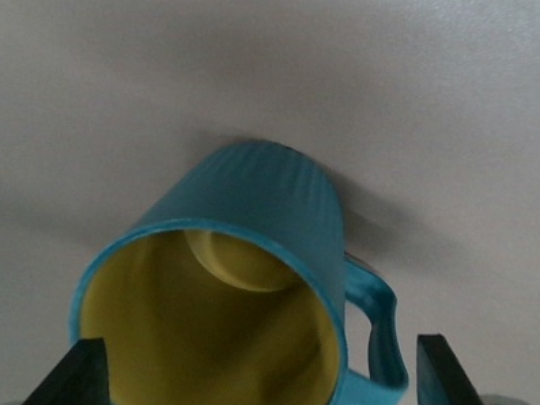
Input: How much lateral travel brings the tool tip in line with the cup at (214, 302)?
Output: 0.024 meters to the left
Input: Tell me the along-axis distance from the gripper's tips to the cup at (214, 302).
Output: about 0.060 meters
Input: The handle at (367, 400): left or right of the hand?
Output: right
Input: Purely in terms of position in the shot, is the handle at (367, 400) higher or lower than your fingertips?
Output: lower
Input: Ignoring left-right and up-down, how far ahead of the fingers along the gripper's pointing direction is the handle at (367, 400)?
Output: about 0.011 meters
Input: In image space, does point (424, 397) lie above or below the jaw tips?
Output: below
